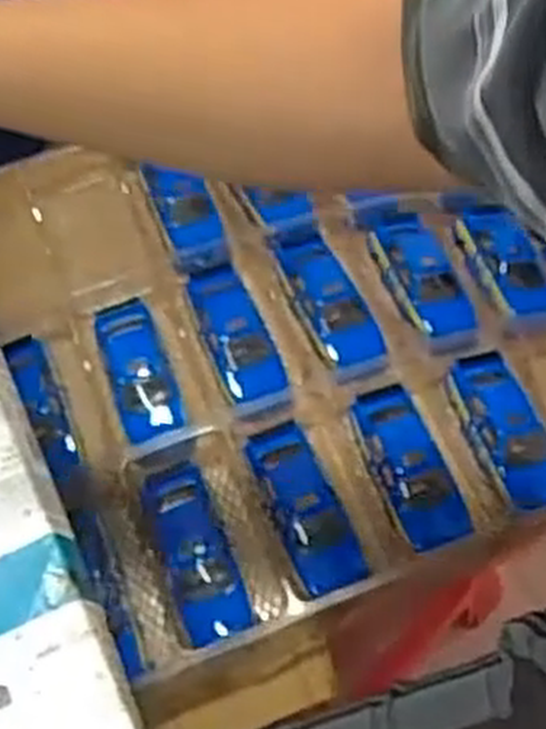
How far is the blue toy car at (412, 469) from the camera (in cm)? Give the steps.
Edges: (371, 392), (447, 547)
True size ≈ 12.2 cm
Size in the image = √((447 - 371)² + (547 - 392)²) = 173 px
Focal length ≈ 1060 px
Depth = focal length · true size / size in the image = 1060 · 12.2 / 173 = 74.8 cm
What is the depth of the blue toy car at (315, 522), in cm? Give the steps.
Edges: (271, 427), (339, 591)
True size ≈ 12.5 cm
Size in the image = √((339 - 271)² + (591 - 427)²) = 178 px
Depth = focal length · true size / size in the image = 1060 · 12.5 / 178 = 74.4 cm
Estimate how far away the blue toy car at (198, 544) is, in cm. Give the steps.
Edges: (164, 468), (224, 643)
True size ≈ 12.9 cm
Size in the image = √((224 - 164)² + (643 - 468)²) = 185 px
Depth = focal length · true size / size in the image = 1060 · 12.9 / 185 = 73.9 cm
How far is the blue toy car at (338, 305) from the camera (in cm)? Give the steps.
Edges: (293, 236), (367, 374)
True size ≈ 12.4 cm
Size in the image = √((367 - 293)² + (374 - 236)²) = 157 px
Depth = focal length · true size / size in the image = 1060 · 12.4 / 157 = 83.7 cm
